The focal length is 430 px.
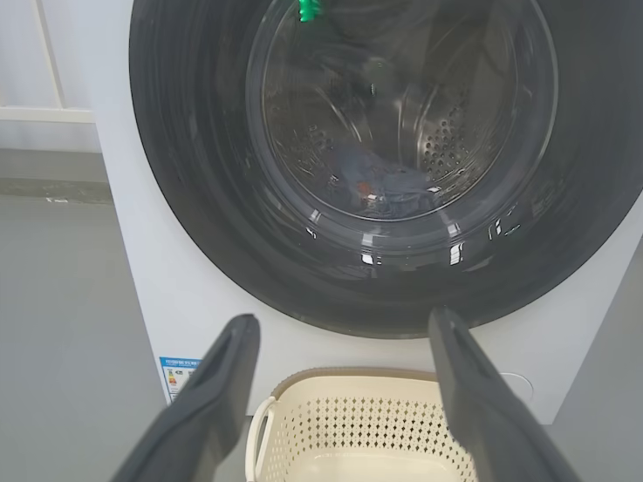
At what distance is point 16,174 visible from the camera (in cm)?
119.8

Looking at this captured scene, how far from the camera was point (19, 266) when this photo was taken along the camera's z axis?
3.206 feet

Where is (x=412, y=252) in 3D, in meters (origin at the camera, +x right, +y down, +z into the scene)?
(0.102, 0.013, 0.471)

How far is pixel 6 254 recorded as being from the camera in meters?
1.021

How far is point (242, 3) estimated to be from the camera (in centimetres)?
36.1

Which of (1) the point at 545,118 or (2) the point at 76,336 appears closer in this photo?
(1) the point at 545,118

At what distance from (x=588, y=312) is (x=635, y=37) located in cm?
31.9

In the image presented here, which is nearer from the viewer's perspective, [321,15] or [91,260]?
[321,15]

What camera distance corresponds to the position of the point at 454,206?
18.38 inches

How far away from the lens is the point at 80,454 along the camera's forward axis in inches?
23.09

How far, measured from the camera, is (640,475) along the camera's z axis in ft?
1.763

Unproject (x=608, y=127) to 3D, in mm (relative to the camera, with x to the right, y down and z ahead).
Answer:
(257, -102, 359)

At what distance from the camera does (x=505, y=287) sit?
1.427 feet

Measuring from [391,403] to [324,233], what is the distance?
0.852 feet

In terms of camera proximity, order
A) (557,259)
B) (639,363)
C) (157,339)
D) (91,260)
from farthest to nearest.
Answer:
(91,260)
(639,363)
(157,339)
(557,259)

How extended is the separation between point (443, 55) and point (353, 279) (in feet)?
0.800

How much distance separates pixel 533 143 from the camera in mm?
401

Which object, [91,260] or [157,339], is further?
[91,260]

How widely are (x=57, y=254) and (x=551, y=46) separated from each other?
1081 millimetres

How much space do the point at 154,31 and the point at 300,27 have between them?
12.4cm

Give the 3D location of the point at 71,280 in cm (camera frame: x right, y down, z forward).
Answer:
(-53.9, 8.6, 95.2)

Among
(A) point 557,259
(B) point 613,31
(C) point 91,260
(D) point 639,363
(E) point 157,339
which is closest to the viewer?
(B) point 613,31

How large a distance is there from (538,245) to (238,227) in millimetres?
307
